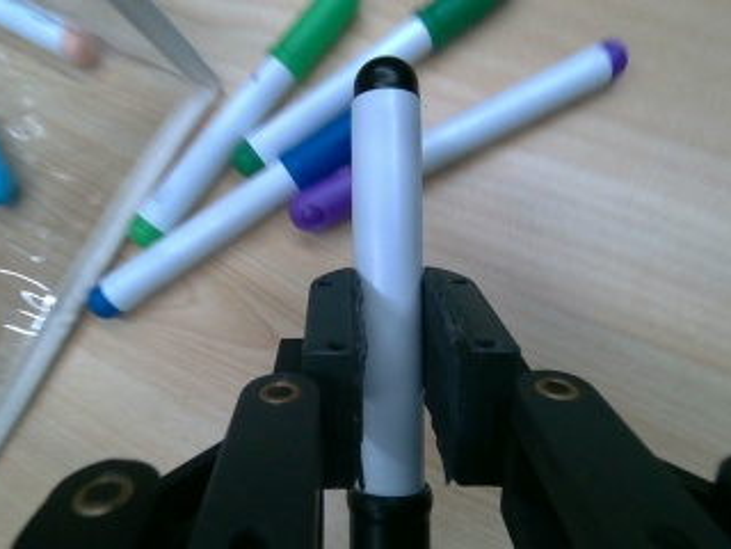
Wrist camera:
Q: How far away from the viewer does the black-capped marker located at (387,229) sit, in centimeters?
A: about 10cm
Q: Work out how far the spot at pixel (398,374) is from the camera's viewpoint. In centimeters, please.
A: about 10cm
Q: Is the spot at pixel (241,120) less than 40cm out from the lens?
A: yes
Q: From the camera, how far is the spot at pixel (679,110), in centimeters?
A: about 19cm
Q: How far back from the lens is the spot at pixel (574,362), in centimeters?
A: about 17cm
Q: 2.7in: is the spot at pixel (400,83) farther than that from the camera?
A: yes
